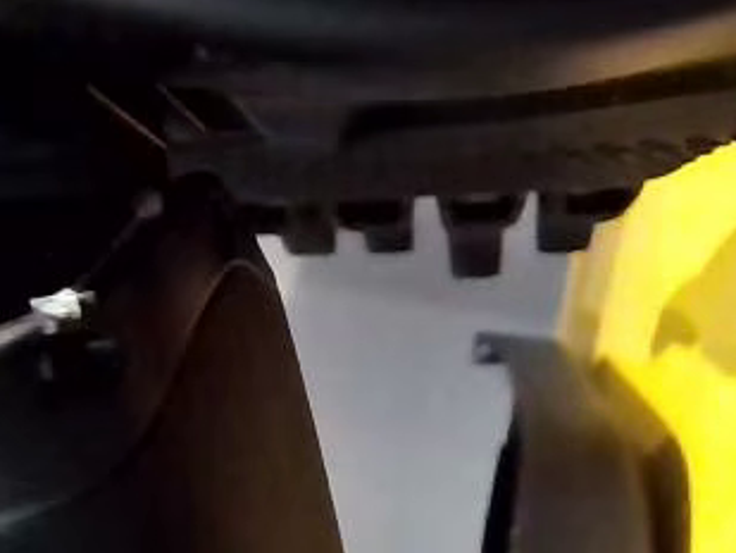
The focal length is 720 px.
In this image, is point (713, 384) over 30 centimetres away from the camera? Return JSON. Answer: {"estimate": false}
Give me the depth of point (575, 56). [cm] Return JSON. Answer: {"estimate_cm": 6.1}
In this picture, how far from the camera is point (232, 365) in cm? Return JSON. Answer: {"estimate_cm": 6.7}
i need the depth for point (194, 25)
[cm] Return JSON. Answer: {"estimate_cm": 6.1}
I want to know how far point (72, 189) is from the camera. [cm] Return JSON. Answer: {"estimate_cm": 6.3}
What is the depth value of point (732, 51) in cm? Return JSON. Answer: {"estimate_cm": 6.2}
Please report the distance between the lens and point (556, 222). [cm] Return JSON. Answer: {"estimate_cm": 10.0}
